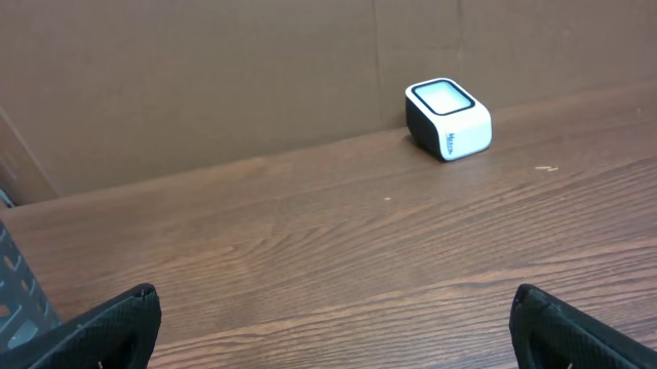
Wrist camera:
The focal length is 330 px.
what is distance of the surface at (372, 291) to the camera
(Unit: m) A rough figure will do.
around 0.31 m
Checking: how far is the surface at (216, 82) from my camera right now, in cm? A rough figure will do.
around 56 cm
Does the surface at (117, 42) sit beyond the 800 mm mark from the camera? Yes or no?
no
